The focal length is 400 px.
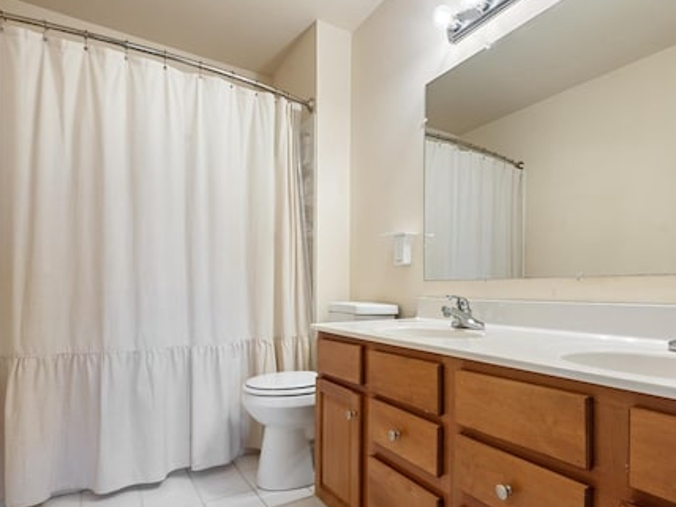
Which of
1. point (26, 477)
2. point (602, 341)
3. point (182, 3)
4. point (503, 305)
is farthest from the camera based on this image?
point (182, 3)

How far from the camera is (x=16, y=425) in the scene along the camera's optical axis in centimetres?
173

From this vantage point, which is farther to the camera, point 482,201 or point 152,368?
point 152,368

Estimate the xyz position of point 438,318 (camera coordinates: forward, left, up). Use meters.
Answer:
(1.65, -0.44, -0.28)

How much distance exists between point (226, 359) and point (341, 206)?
105 cm

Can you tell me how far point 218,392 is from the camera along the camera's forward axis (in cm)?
204

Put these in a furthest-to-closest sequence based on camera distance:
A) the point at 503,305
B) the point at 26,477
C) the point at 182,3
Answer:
the point at 182,3, the point at 26,477, the point at 503,305

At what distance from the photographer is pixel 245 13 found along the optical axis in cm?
234

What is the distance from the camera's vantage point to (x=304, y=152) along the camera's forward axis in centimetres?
246

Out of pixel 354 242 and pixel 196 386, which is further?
pixel 354 242

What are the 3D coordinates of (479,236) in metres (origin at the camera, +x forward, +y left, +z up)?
(1.54, -0.57, 0.07)

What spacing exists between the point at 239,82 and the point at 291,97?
28cm

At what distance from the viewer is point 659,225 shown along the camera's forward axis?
0.98 meters

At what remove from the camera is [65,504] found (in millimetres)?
1771

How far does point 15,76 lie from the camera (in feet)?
6.08

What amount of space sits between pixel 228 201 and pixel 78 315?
83 cm

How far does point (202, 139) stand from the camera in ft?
7.00

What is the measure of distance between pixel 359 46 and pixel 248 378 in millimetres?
1945

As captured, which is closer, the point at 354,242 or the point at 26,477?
the point at 26,477

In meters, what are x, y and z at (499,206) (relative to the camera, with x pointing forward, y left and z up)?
(1.46, -0.62, 0.18)

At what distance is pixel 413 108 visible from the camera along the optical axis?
1.92 m

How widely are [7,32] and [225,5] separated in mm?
953

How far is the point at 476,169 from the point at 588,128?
45cm
